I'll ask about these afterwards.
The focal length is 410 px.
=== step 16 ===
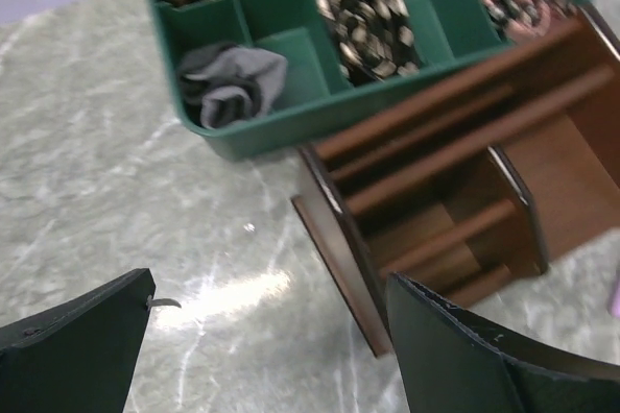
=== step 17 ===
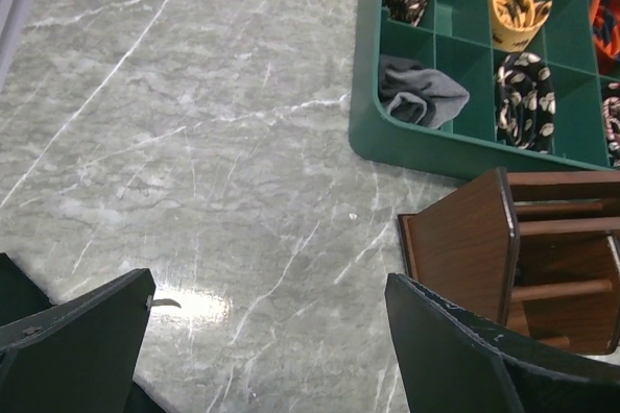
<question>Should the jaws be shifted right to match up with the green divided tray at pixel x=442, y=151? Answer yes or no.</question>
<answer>Yes.</answer>
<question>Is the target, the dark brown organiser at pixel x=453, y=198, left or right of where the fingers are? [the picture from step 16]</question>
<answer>right</answer>
